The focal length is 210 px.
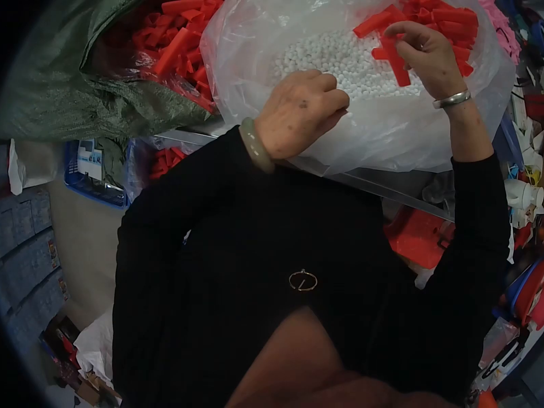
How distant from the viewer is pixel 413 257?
606mm

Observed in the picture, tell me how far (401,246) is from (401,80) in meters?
0.569

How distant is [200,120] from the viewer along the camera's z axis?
12.55 inches

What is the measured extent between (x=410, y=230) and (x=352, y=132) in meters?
0.505

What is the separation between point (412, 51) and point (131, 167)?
92.6cm

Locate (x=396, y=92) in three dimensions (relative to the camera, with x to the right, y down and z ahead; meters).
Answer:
(0.220, -0.208, 0.291)

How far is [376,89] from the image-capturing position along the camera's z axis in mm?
308

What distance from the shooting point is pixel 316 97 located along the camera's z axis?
0.595 feet

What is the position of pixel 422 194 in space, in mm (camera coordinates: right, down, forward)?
(334, -21, 378)

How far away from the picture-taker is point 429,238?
1.902ft

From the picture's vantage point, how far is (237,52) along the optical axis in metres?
0.206

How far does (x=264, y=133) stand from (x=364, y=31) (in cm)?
26.9

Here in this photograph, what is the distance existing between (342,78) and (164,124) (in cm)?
31.9

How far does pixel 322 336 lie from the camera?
0.154 meters

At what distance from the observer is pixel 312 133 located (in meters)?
0.208

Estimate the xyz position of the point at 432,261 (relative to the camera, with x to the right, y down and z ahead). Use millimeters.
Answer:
(596, 222, 593)

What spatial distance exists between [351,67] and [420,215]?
53.4 centimetres

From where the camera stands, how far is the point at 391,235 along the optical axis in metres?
0.610
